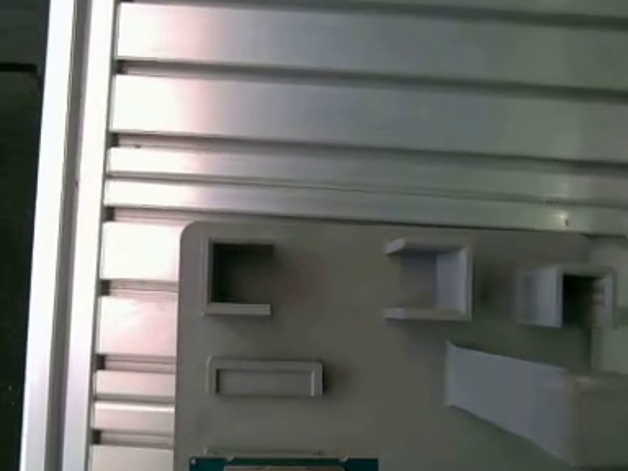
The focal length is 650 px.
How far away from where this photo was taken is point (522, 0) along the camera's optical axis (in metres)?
0.376

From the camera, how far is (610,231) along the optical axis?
14.51 inches

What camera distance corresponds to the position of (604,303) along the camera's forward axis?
1.048 ft

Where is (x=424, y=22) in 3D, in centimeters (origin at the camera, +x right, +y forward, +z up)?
(5.9, 36.9, 11.5)

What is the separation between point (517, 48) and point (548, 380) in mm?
217

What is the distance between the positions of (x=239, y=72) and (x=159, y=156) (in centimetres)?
6.3

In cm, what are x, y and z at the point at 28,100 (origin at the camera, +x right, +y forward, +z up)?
(-52.9, 117.2, 25.1)

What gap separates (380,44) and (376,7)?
0.84 inches

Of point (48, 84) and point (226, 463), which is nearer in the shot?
point (226, 463)

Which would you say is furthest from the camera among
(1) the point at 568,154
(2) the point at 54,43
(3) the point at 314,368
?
(1) the point at 568,154

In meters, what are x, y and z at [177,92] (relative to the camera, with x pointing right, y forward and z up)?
(-0.074, 0.351, 0.077)

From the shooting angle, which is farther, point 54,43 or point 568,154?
point 568,154

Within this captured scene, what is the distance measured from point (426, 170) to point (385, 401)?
0.125m

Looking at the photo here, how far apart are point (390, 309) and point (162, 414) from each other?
0.131m

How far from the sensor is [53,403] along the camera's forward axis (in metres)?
0.328

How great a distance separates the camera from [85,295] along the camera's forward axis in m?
0.335

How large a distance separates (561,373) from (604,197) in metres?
0.182

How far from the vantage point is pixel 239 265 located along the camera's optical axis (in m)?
0.339

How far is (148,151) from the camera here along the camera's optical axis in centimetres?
34.8

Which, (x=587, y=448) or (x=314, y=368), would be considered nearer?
(x=587, y=448)

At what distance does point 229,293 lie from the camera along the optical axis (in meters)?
0.337

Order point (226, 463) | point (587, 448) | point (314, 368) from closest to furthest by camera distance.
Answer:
point (226, 463) → point (587, 448) → point (314, 368)

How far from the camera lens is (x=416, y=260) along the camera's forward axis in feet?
1.143
